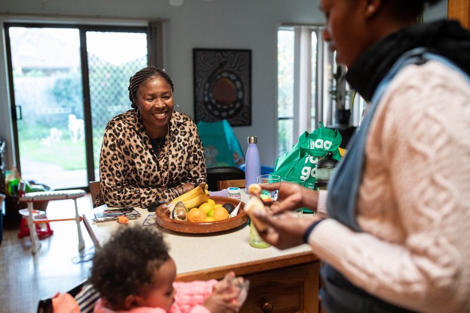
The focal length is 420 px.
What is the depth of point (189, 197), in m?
1.886
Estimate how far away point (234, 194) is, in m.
2.121
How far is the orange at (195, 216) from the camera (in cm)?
166.2
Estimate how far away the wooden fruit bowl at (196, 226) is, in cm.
160.6
